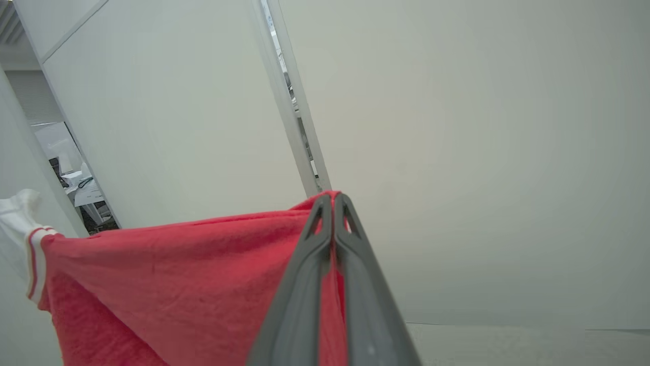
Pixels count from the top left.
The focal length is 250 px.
Query: Find which of point <294, 47> and point <527, 90> lies farther from the camera.
Result: The more distant is point <294, 47>.
Query: Which of point <571, 261> or point <199, 176> is the shorter distance from the camera?
Result: The closer one is point <571, 261>.
Query: Point <347, 102> is how far from the camera?
Result: About 601 mm from the camera.
Query: Distance from point <436, 272> to point <571, 261>?
Result: Close to 288 mm.
Query: What's the z-distance of point <436, 272> from the camera?
Result: Point <436, 272> sits about 661 mm away.
